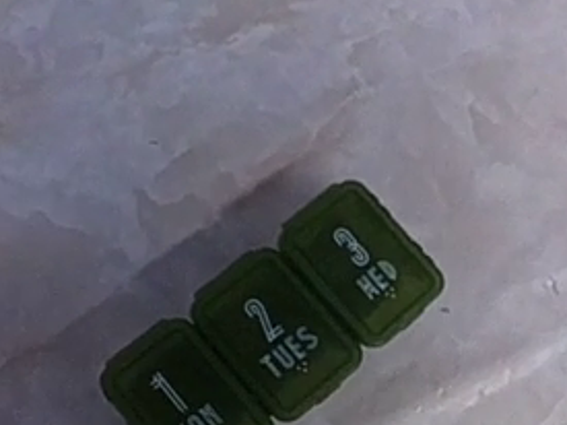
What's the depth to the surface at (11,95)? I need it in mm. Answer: 221 millimeters or so.
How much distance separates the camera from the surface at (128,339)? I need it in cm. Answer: Close to 20.3 centimeters.
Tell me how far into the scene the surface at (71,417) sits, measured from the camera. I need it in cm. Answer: The camera is 19.5 centimeters from the surface at (71,417).
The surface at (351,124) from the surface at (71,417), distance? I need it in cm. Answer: They're about 12.2 centimeters apart.
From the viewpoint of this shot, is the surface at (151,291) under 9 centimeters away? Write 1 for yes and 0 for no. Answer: 0
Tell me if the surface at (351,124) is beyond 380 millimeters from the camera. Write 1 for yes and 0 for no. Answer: 0
